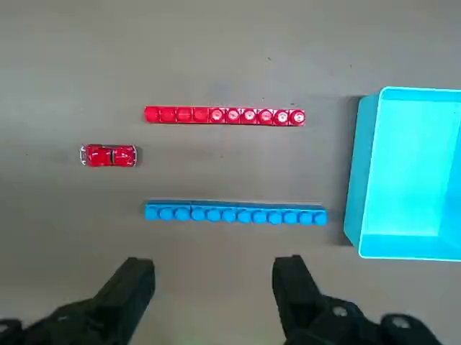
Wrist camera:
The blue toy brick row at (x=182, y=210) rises 53 mm from the table.
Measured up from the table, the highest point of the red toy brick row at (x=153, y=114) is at 54 mm.
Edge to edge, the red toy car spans 44 mm.
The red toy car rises 38 mm from the table.
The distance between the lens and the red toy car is 556 mm.
